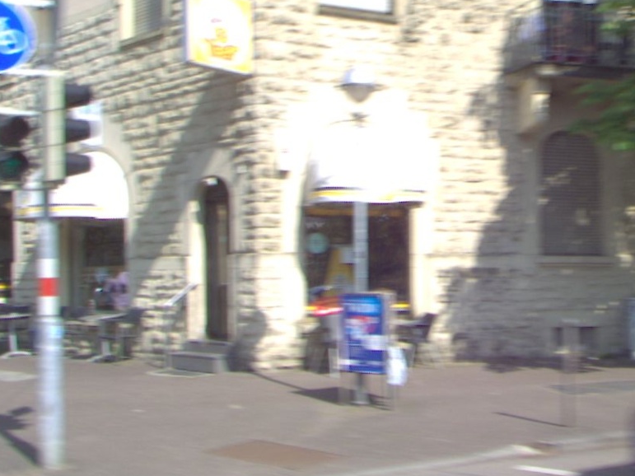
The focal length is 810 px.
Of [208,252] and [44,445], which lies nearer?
[44,445]

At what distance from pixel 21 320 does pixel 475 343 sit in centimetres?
878

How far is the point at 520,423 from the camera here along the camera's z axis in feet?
25.4

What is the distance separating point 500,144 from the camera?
42.1 feet

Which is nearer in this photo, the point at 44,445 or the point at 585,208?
the point at 44,445

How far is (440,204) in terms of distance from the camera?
41.3 feet

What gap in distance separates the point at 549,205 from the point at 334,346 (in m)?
4.52

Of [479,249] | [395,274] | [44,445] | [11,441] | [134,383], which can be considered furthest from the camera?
[395,274]

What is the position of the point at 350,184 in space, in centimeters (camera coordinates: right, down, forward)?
(48, -69, 1119)

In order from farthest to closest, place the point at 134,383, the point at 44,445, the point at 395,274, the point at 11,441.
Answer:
the point at 395,274 → the point at 134,383 → the point at 11,441 → the point at 44,445

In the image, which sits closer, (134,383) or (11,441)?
(11,441)

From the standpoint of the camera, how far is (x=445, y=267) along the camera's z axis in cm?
1249

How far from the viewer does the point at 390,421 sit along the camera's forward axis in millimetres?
8153

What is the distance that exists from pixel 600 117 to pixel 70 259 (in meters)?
9.97

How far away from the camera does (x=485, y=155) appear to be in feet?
41.9

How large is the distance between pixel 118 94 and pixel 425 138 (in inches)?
214

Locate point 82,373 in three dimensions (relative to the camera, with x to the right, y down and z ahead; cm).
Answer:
(-332, 190, 1232)

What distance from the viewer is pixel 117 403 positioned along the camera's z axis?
9.62 m

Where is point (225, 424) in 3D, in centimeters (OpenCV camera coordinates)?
(-91, 182, 836)

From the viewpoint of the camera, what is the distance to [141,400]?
976 cm

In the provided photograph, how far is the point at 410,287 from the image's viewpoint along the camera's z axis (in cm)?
1260

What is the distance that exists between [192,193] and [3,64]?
20.1ft

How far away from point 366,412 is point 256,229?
4010 mm
